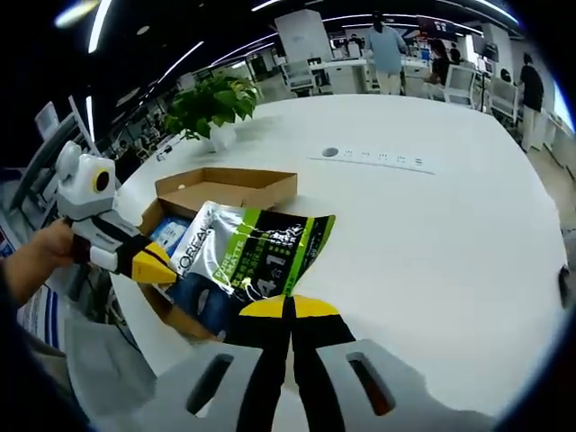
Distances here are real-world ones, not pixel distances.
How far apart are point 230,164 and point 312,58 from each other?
15.884 ft

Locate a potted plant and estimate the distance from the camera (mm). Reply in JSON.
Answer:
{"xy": [211, 103], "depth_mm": 524}

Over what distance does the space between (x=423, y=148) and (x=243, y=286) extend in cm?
47.6

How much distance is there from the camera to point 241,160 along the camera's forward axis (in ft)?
1.807

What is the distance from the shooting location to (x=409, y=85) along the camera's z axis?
1762mm

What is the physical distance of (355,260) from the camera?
0.799ft

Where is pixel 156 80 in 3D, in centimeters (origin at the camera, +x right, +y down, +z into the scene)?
(-421.8, -420.7, 378.1)

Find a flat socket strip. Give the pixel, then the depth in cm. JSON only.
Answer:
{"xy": [373, 159], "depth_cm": 37.6}

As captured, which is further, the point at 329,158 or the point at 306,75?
the point at 306,75

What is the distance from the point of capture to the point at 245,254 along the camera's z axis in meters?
0.156

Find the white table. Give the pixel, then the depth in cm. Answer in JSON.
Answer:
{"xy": [432, 252], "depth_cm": 20.8}

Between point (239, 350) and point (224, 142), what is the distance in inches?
28.66

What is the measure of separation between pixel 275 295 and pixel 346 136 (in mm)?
469

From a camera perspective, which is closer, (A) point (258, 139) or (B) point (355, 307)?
(B) point (355, 307)

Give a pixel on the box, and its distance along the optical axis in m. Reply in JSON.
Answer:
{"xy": [225, 184], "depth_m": 0.440}

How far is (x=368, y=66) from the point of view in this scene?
75.39 inches

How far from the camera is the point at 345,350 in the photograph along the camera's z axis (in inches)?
2.12

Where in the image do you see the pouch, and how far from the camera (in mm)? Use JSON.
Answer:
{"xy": [247, 261], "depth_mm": 153}

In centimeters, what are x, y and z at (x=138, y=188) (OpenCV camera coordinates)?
(-85.2, -13.8, 81.9)

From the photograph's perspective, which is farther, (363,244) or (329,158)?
(329,158)

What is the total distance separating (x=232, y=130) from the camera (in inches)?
26.70

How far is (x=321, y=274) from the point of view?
0.244m
